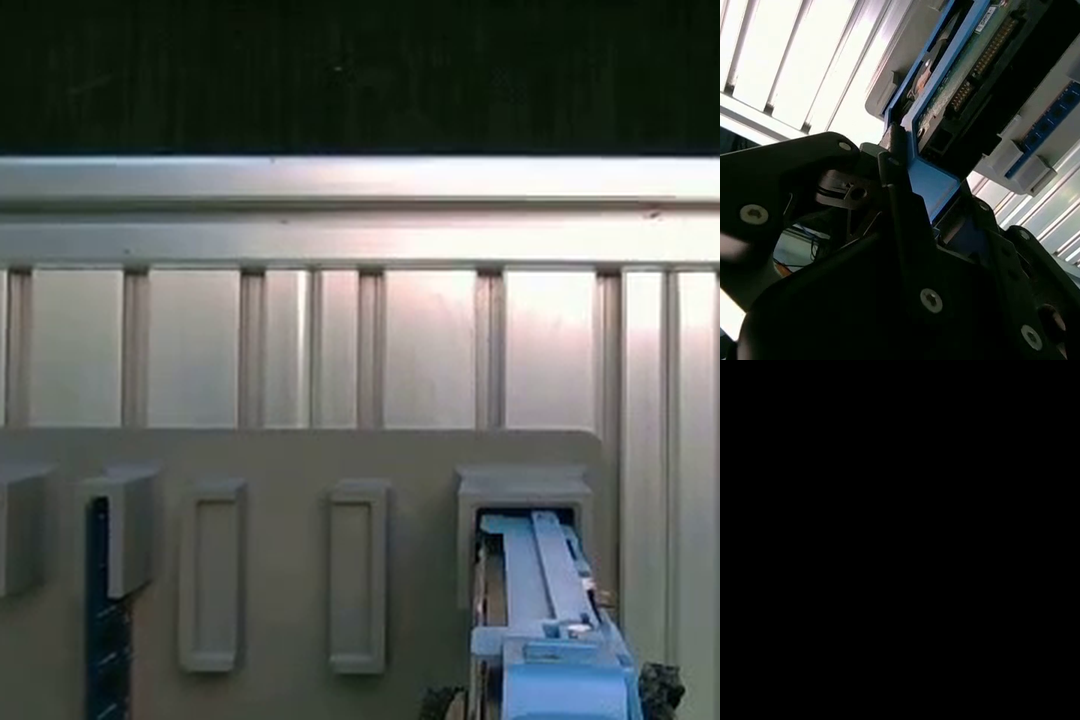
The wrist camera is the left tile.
Measure the straight-line distance from the holder plate @ [280, 469] to the disk @ [548, 693]. In centimetres, please.
Around 18 centimeters.
Estimate the distance from the camera to the holder plate @ [280, 469]. In centimetres, please.
Roughly 30 centimeters.
What's the depth to the spot at [499, 205]? In centimetres, please.
The depth is 30 centimeters.
does the disk @ [548, 693] sit closer to the lens than the spot at [115, 141] does
(yes/no)
yes
Compute the norm of the vector from the spot at [525, 147] to the spot at [499, 205]. In centimetres, please.
About 79 centimeters, straight-line.
Tell me how far into the scene the spot at [702, 68] sits, measured from the camera. In centimetres, please.
Its depth is about 104 centimeters.
